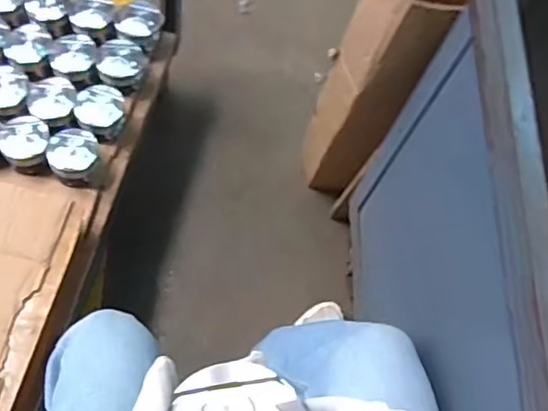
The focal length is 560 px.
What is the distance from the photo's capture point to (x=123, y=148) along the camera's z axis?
101.3cm

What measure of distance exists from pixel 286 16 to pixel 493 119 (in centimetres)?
104.2

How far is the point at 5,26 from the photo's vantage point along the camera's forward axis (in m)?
1.039

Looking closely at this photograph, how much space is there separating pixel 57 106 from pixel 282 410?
2.701ft

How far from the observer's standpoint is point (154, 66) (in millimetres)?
1105

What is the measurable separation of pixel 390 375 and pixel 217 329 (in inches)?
23.26

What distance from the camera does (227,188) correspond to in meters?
1.223

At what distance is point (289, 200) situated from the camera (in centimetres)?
123.1

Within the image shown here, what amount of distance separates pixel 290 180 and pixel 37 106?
540mm

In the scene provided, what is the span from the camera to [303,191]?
123.5cm

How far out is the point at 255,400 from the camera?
0.954ft

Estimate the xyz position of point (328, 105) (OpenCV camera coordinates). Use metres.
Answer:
(0.078, -0.155, 0.977)

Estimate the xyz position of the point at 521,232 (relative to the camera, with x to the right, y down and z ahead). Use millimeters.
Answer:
(179, 25, 457)

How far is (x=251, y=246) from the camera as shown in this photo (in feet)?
3.917

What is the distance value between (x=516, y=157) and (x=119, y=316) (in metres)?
0.399

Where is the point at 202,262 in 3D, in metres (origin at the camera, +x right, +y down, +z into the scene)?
(-0.155, 0.123, 1.155)

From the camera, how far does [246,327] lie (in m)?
1.112

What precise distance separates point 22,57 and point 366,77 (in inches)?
24.34
